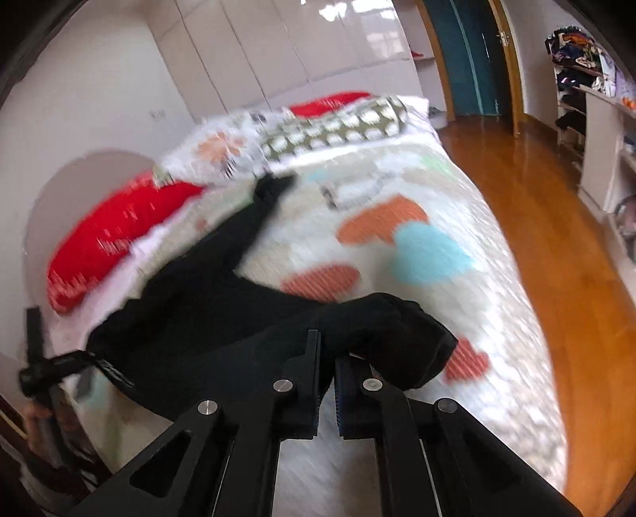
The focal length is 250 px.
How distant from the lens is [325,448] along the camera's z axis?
152 millimetres

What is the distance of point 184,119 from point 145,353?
2.534m

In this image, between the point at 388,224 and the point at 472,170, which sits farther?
the point at 472,170

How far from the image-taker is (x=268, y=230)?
1.314 ft

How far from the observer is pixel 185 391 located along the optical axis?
20.2 centimetres

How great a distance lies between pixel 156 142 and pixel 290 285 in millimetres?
2229

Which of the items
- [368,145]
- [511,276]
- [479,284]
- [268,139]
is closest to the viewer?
[479,284]

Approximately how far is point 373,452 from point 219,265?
0.326 meters

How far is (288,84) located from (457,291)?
216.6 cm

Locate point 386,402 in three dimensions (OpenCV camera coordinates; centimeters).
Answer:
(1.9, 4.0, 6.7)

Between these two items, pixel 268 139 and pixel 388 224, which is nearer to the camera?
pixel 388 224

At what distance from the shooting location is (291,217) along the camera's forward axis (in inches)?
15.80

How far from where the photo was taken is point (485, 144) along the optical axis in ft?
4.763

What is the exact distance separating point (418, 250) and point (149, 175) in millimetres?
947

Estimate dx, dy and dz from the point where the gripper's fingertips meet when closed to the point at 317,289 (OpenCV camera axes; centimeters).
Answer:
(-0.9, -2.0, 13.6)

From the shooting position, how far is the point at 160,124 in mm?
1532

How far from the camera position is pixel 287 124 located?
617mm

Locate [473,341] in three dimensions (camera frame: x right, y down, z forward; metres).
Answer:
(0.126, 0.056, 0.174)

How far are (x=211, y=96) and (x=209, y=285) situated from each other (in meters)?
2.374

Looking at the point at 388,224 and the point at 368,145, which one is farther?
the point at 368,145

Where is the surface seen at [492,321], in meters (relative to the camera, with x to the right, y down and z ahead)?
(0.153, 0.043, 0.182)

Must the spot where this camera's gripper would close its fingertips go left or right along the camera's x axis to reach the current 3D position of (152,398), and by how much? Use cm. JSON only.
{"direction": "left", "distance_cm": 19.9}

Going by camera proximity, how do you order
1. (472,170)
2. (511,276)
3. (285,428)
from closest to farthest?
(285,428) → (511,276) → (472,170)

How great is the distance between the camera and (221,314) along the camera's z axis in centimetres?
28.1

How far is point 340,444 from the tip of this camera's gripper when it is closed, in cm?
9.4

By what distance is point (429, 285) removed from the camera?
0.729 ft

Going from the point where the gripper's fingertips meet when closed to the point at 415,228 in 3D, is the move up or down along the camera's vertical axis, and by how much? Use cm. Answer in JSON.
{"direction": "up", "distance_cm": 8.9}
